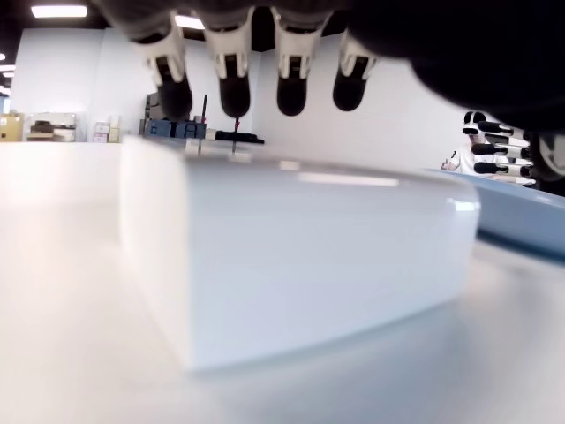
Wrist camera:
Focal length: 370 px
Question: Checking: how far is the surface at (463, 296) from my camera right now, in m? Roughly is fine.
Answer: 0.08

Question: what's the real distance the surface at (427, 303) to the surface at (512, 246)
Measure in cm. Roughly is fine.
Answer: 11

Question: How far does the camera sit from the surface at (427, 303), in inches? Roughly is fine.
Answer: 3

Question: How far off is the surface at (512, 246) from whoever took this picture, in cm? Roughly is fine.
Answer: 14

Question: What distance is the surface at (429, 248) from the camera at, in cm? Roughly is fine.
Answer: 6

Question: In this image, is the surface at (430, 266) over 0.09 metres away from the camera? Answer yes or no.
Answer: No.

